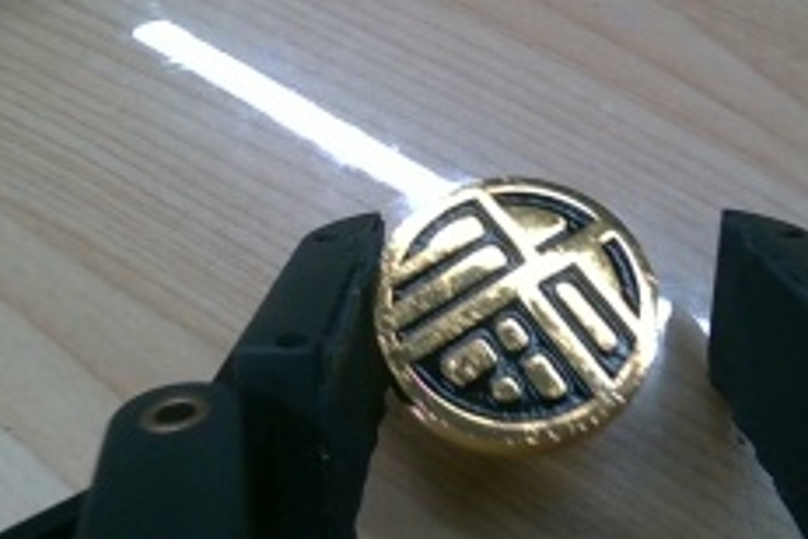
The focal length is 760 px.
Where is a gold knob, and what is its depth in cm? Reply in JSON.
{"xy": [515, 309], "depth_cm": 8.5}
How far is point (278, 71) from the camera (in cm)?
14.0
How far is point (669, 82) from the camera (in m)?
0.14
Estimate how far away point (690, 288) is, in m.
0.12
